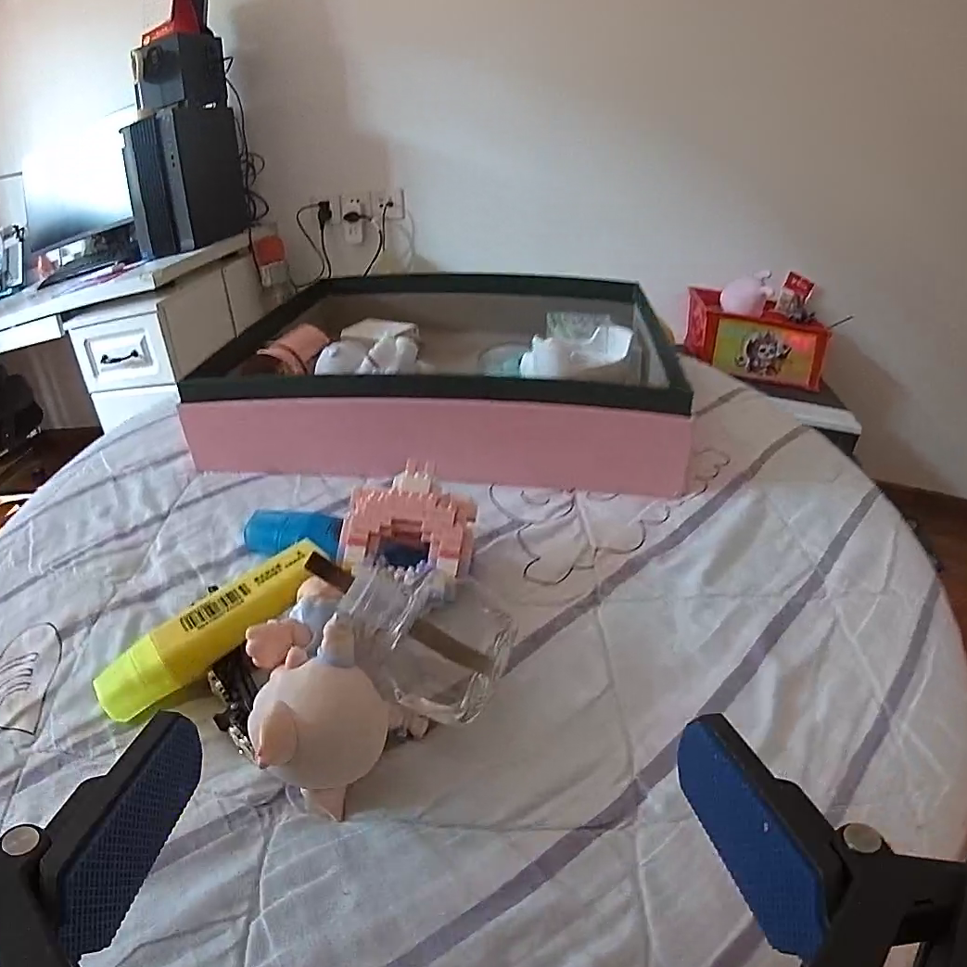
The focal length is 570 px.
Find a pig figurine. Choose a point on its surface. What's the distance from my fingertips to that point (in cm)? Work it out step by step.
Where the fingertips would meet: at (440, 714), depth: about 12.9 cm
Pig figurine: at (319, 718), depth: about 14.7 cm
Ahead = object depth - fingertip depth = 14.7 - 12.9 = 1.8 cm
Right of the fingertips: about -3.2 cm
Down from the fingertips: about 0.7 cm
Distance = sqrt(ahead^2 + right^2 + down^2) = sqrt(1.8^2 + (-3.2)^2 + 0.7^2) = 3.7 cm
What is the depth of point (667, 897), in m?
0.129
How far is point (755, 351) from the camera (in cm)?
109.8
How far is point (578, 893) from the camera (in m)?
0.134
